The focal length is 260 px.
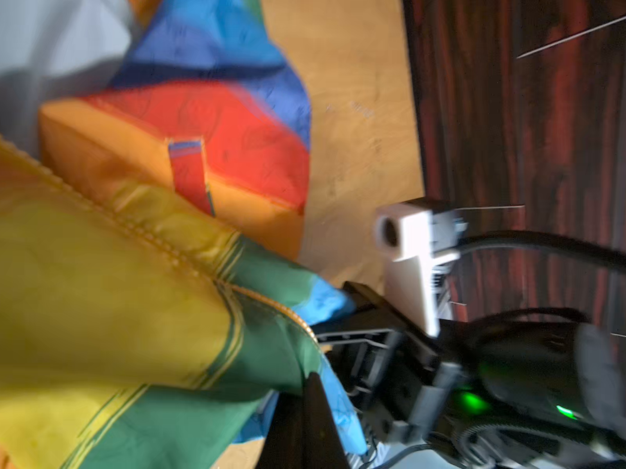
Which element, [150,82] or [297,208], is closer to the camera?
[150,82]

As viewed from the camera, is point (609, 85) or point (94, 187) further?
point (609, 85)

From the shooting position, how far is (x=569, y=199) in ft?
1.469

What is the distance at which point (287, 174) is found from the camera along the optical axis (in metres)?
0.238

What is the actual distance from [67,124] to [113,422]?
12.3 centimetres

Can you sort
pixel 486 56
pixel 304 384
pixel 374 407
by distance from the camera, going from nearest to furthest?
pixel 304 384
pixel 374 407
pixel 486 56

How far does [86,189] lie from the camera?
0.383 ft

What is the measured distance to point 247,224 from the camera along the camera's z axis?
0.699ft

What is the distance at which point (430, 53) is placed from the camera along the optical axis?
1.621 feet

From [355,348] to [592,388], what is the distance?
0.139m

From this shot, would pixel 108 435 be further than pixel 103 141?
No

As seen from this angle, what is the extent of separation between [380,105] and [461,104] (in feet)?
0.601

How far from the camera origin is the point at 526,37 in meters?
0.412

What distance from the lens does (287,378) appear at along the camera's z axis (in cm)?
8.1

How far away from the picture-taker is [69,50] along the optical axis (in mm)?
131

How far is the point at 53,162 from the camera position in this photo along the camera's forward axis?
118 mm

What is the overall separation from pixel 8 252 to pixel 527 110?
1.961 ft

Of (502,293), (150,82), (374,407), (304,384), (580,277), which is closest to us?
(304,384)

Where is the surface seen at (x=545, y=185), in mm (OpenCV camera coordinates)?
(385, -76, 460)

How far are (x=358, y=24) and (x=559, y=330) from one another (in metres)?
0.392

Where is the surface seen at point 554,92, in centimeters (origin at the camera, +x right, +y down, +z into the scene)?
(35.7, -19.7, 41.4)

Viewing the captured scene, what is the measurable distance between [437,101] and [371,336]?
49.3 cm

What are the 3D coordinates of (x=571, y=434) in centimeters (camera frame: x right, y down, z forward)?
(16.7, 12.2, 17.8)
